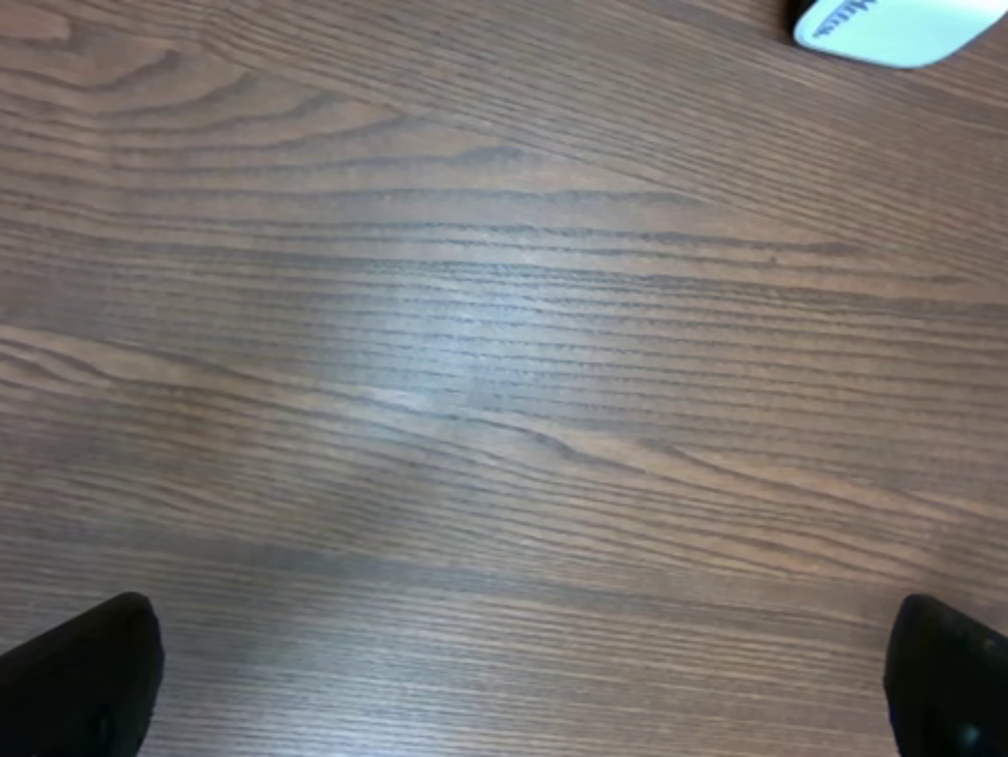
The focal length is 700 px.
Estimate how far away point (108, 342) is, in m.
0.275
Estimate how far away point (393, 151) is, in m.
0.302
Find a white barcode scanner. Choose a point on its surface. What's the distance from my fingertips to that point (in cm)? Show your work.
Where the fingertips would meet: pixel (504, 634), depth: about 9.5 cm
White barcode scanner: pixel (897, 33), depth: about 32.8 cm
Forward = object depth - fingertip depth = 32.8 - 9.5 = 23.3 cm
Right of the fingertips: about 18.5 cm
Down from the fingertips: about -20.2 cm
Straight-line distance = sqrt(forward^2 + right^2 + down^2) = sqrt(23.3^2 + 18.5^2 + (-20.2)^2) = 36.0 cm
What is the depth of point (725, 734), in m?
0.347
